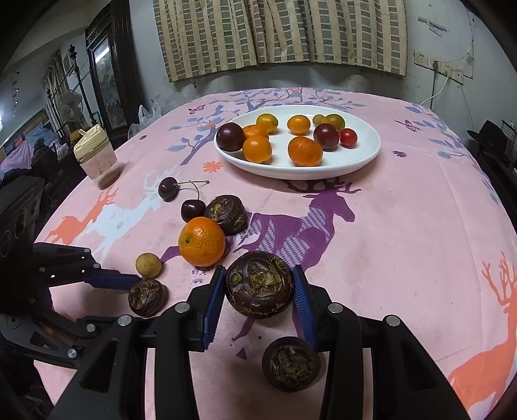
**Question:** If a horizontal line sweeps up the photo from its bottom edge, which would it touch first, the cream lid near x=99, y=136 or the orange near x=202, y=242?
**Answer:** the orange

**Question:** Which side of the orange near x=202, y=242, left or right from the camera's view, can a gripper come in from sideways with no risk of bumping the cream lid near x=99, y=136?
**Answer:** right

**Question:** If the left and right halves of the photo were swapped, would the cream lid near x=99, y=136 end up in the right half?
**Answer:** yes

**Question:** Which side edge of the image, left or right, would the small yellow fruit near x=148, y=264 reach if pushed sideways along the longest route out?
**Answer:** right

